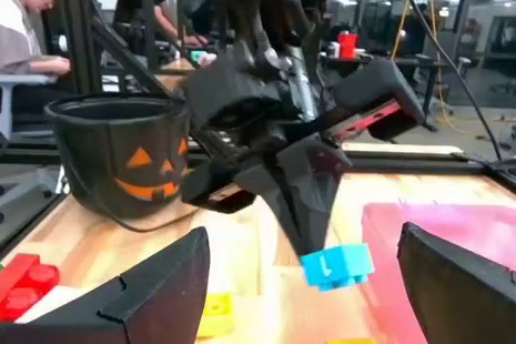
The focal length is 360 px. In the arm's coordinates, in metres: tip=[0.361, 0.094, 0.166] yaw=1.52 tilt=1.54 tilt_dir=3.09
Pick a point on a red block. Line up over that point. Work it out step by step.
Red block: pixel (27, 279)
Where the gripper would land: below the picture
Gap right in the picture ≈ -0.229 m
Gap up in the picture ≈ 0.162 m
Picture right, in the arm's axes = (cos(yaw), sin(yaw)) = (cos(1.52), sin(1.52)) = (0.051, 0.999)
Picture up, in the arm's axes = (-sin(yaw), cos(yaw)) = (-0.999, 0.051)
Move = gap right × picture right + gap up × picture up = -0.229 × (0.051, 0.999) + 0.162 × (-0.999, 0.051) = (-0.174, -0.221) m
Target = tip + move = (0.361, 0.094) + (-0.174, -0.221) = (0.187, -0.127) m
Distance to move = √((-0.174)² + (-0.221)²) = 0.281 m
Lined up already (within 0.02 m)? 0.281 ≥ 0.02, so no
